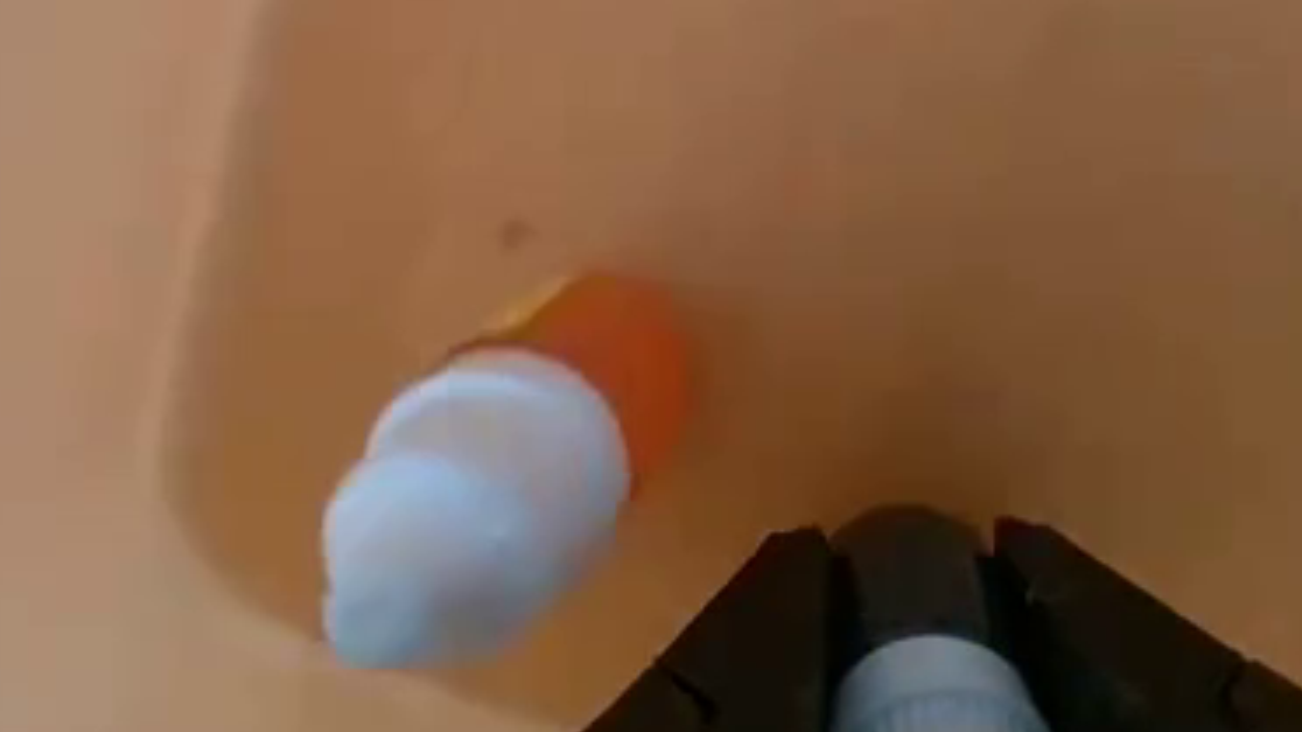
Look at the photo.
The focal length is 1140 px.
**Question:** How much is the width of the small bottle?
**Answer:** 0.7 inches

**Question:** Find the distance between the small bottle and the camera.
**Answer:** 3.0 inches

